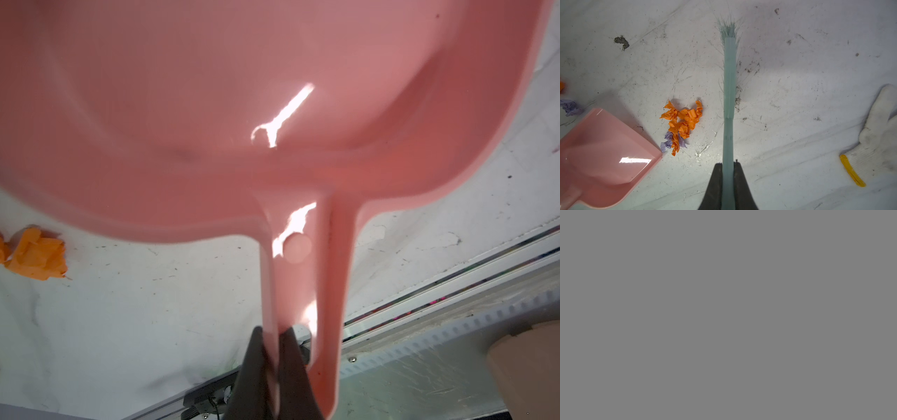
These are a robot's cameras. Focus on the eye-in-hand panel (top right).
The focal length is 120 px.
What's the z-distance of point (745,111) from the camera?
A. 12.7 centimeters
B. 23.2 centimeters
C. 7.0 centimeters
B
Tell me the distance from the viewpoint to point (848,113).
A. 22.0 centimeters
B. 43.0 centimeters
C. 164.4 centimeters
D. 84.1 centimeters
A
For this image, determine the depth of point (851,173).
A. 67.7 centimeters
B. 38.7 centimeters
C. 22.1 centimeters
C
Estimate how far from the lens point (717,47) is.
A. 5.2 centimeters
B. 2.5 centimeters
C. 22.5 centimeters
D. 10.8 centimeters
C
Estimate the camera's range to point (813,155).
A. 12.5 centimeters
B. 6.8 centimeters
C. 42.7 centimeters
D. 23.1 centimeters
D
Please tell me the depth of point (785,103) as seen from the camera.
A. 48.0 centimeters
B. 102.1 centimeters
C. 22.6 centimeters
C
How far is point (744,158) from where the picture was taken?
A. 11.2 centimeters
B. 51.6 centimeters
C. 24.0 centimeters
C
